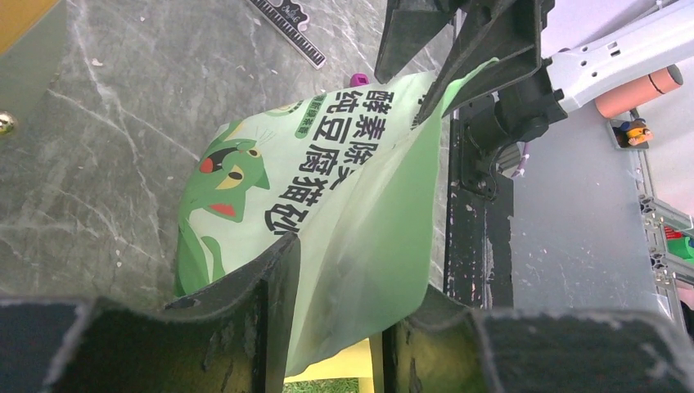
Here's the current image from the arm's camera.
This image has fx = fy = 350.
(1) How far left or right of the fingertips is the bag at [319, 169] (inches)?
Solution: Left: 0.6 in
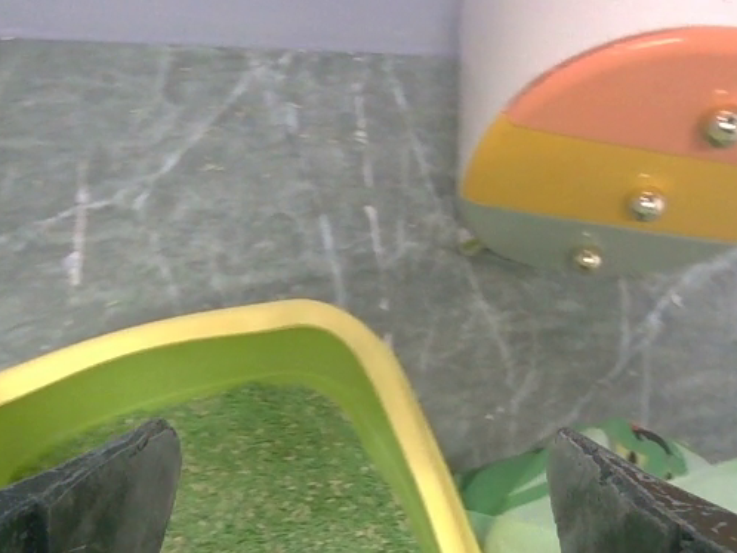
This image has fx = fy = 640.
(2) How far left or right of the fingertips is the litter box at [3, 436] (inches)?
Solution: Left: 8.6 in
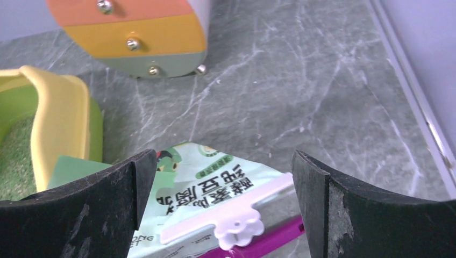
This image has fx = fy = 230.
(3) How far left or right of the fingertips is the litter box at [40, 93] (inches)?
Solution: Left: 11.5 in
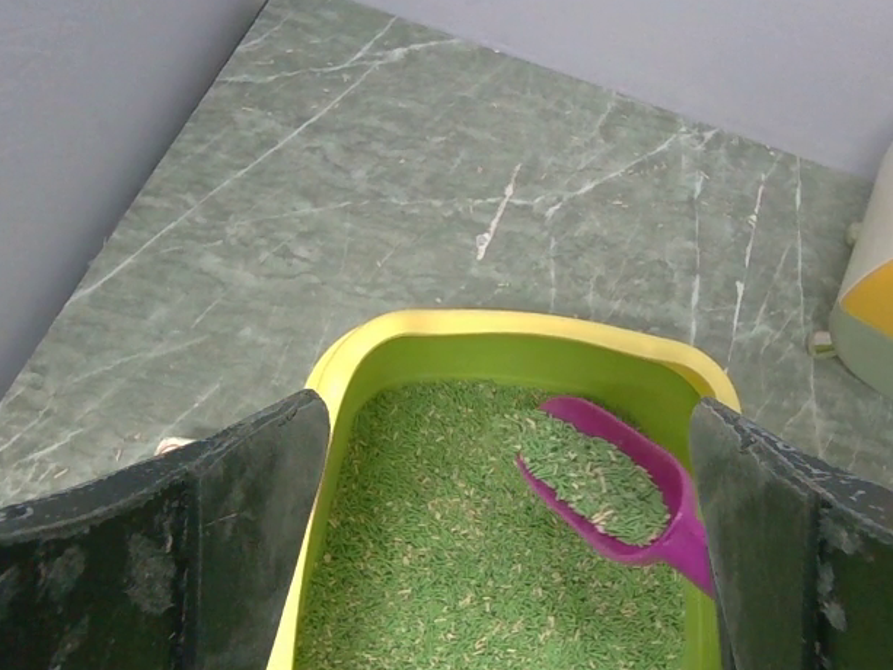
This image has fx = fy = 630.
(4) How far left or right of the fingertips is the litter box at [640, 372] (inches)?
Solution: Right: 2.8 in
